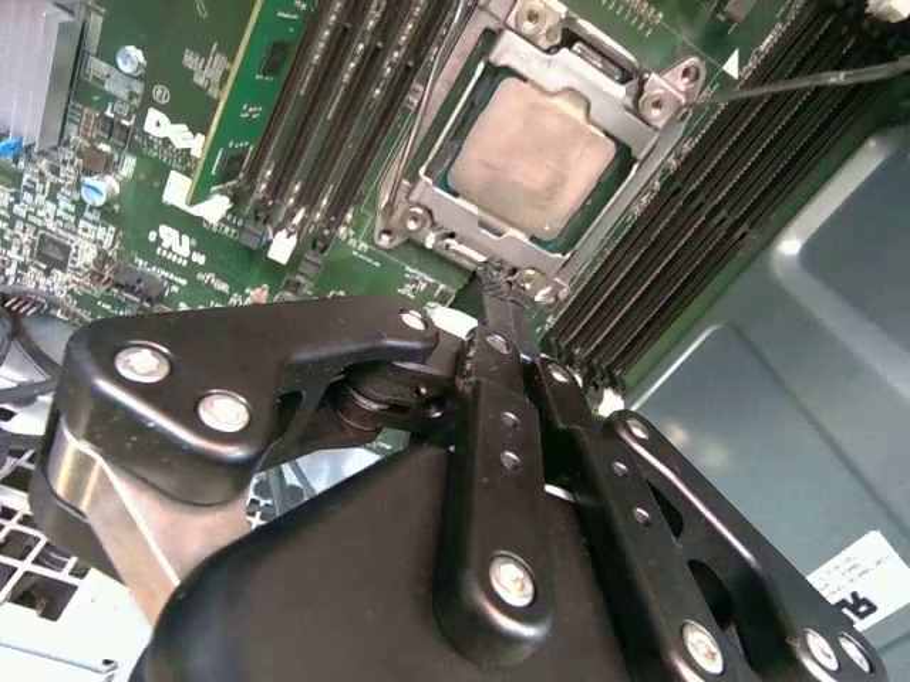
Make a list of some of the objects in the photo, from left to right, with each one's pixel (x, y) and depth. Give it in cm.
- green computer motherboard: [205, 152]; 15.0 cm
- green RAM module: [273, 33]; 14.5 cm

